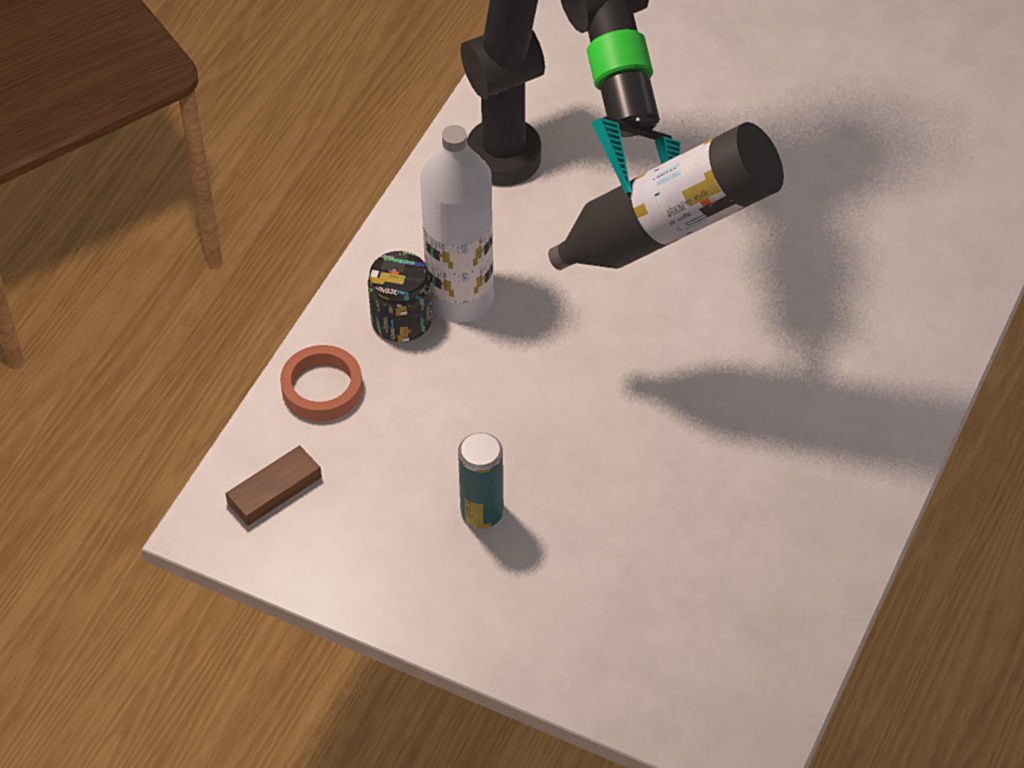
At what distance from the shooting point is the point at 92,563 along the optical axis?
3.729 m

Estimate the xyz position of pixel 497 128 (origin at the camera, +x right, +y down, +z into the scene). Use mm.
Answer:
(-19, -339, 3157)

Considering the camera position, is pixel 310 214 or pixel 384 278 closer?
pixel 384 278

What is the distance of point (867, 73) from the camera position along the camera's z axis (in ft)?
10.965

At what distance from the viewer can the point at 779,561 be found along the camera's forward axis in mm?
2862

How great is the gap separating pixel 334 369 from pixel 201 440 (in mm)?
883

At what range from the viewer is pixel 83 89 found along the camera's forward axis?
3.705 m

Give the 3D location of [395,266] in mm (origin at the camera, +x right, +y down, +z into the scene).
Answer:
(-147, -149, 3010)

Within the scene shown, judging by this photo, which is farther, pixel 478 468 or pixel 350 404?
pixel 350 404

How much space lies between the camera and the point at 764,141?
272.5cm

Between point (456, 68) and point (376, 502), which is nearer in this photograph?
point (376, 502)

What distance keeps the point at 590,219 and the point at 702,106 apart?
0.566 metres

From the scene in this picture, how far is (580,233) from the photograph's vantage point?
2.814m

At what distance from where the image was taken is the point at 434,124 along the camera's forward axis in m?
3.289

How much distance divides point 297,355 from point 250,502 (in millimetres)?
228

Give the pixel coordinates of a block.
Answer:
(273, 485)

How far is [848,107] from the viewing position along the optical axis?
3304mm

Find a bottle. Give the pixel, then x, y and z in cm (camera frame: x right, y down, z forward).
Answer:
[458,229], at (-6.6, -19.0, 293.2)

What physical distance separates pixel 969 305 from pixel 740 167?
0.559m
